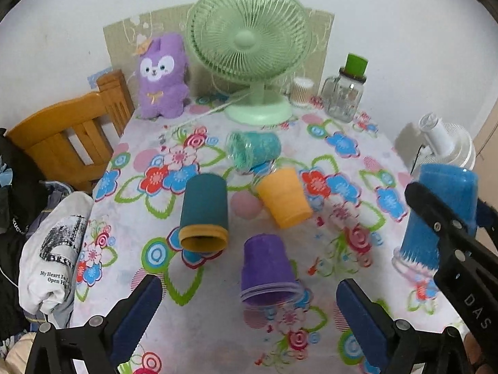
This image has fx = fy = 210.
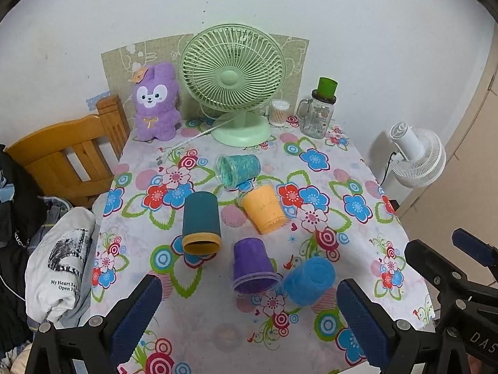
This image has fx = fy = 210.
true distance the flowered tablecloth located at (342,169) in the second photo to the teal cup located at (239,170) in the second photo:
11.8in.
